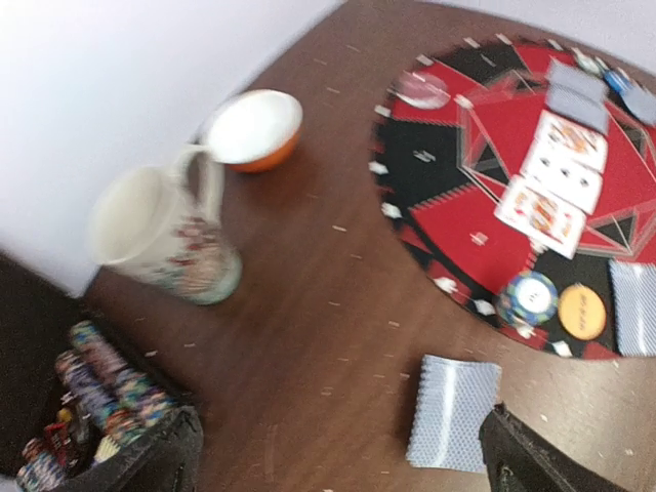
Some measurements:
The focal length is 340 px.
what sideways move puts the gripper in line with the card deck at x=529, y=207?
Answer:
right by 7.7 inches
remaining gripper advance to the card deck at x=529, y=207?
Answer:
9.9 inches
